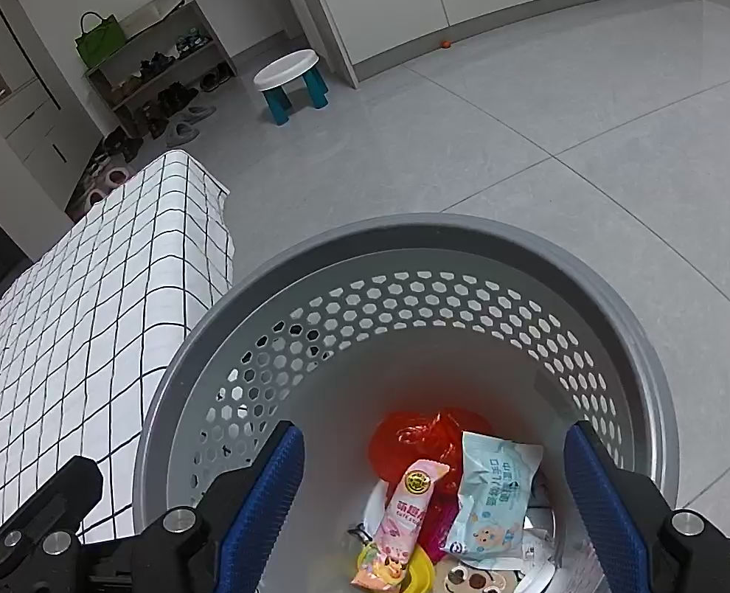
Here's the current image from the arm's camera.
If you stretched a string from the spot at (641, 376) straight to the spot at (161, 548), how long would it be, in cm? 16.9 cm.
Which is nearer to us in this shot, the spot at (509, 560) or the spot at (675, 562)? The spot at (675, 562).
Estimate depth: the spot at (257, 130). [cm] 172.1 cm.
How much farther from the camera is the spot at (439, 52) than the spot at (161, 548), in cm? 153.1 cm.
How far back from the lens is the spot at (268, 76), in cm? 151.9 cm.
